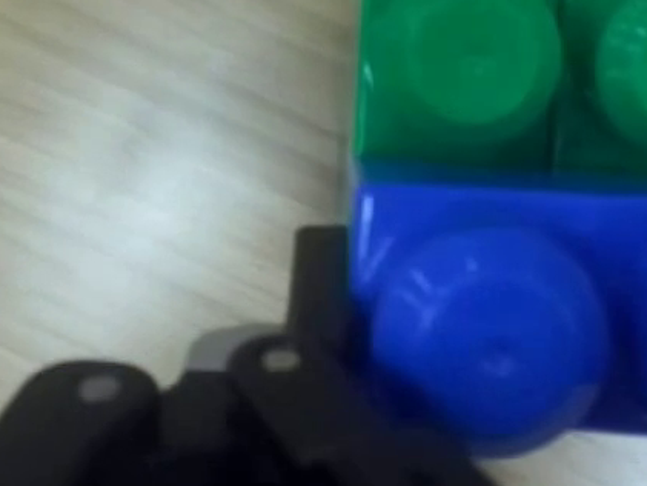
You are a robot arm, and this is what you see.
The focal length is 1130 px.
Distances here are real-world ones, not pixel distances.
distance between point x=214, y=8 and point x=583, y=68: 124 mm
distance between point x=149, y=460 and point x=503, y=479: 186 mm
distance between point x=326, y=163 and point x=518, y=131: 113 mm
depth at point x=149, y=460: 114 mm
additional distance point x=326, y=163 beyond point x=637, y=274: 130 mm
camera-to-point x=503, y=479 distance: 285 mm
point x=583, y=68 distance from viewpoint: 169 mm
